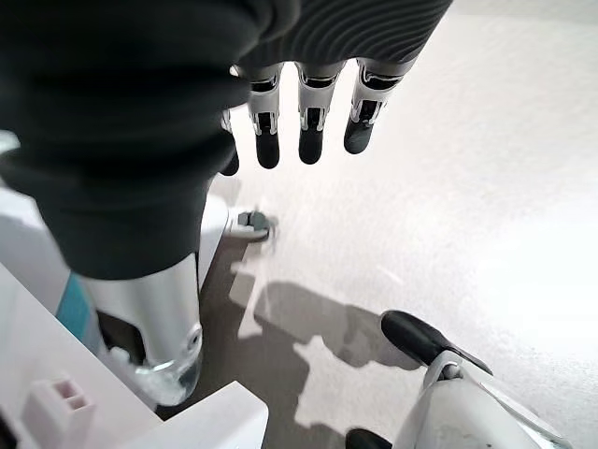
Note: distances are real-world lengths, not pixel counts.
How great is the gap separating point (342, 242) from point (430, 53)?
1.429 ft

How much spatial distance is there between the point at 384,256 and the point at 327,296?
0.496 feet

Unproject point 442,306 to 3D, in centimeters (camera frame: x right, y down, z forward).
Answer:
(28.0, 14.9, 54.5)

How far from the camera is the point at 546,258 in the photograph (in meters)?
0.49

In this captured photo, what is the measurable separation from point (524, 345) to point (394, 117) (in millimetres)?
490

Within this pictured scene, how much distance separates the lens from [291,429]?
640 mm

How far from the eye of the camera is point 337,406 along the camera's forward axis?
0.61 metres

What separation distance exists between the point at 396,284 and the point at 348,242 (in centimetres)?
12.8

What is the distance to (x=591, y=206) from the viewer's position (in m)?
0.47

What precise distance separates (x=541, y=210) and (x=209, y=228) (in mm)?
600

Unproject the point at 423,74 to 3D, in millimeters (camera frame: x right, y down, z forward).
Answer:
(270, -319, 600)

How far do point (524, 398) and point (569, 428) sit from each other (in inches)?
2.96

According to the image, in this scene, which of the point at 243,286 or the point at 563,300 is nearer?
the point at 563,300

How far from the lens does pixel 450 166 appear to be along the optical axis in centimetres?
56.4

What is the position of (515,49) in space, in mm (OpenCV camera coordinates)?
(418, -337, 539)

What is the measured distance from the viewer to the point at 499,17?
0.56m

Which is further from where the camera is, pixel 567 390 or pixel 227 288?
pixel 227 288

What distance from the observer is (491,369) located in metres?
0.51

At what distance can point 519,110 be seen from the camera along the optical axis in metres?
0.53

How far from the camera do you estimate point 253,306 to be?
0.69 meters
